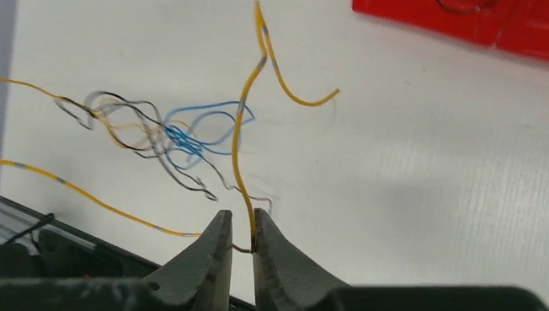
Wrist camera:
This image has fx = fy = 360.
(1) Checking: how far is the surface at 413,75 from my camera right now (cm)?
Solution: 34.7 cm
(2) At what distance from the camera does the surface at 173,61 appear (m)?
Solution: 0.469 m
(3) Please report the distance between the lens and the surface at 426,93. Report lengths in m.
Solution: 0.342 m
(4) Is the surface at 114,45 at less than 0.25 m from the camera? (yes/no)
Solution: No
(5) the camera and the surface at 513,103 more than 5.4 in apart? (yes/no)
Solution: Yes
